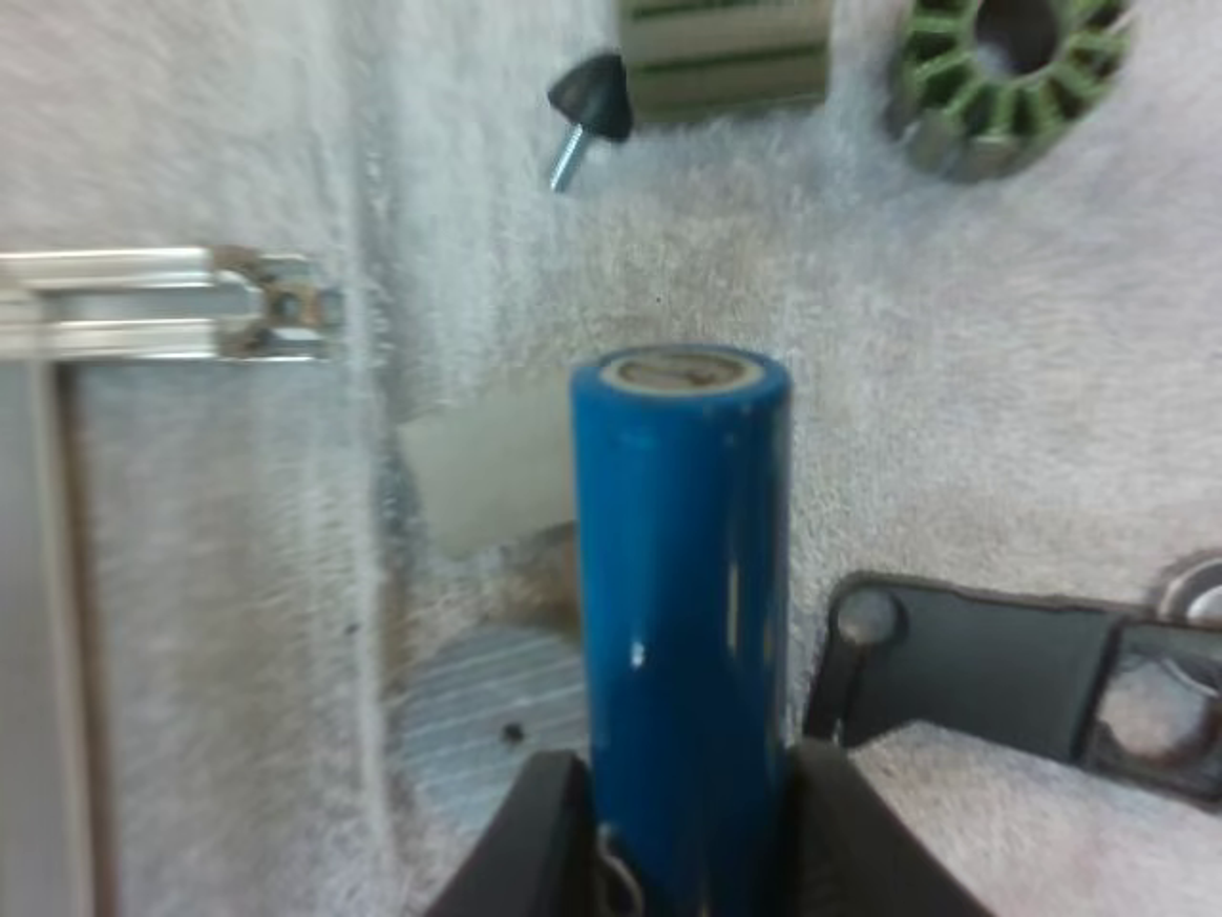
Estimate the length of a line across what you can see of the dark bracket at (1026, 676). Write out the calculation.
True size: about 3.2 cm
Edge pixels: (1015, 748), (1039, 600)
Apparent size = sqrt((1039 - 1015)^2 + (748 - 600)^2) = 150 px
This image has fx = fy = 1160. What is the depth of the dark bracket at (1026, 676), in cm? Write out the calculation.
Depth = focal length * true size / apparent size = 1160 * 3.2 / 150 = 24.7 cm
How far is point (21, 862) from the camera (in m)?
0.257
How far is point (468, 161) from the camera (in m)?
0.268
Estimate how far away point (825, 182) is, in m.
0.258
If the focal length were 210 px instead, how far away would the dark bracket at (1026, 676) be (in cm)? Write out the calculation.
Depth = focal length * true size / apparent size = 210 * 3.2 / 150 = 4.5 cm
